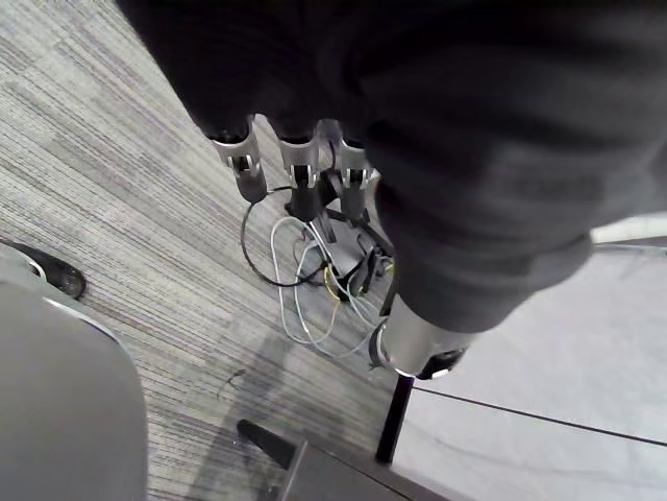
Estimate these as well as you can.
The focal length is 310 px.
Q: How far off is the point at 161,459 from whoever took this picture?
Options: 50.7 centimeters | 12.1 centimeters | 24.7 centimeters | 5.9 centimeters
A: 50.7 centimeters
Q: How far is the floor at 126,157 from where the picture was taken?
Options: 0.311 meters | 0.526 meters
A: 0.526 meters
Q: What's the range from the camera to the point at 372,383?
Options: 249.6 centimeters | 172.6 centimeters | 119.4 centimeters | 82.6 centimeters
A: 82.6 centimeters
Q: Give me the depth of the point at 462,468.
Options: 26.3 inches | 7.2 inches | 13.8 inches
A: 26.3 inches
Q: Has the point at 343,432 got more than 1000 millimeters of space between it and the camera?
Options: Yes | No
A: No
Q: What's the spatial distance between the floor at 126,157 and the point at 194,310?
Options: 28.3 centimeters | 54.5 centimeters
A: 28.3 centimeters
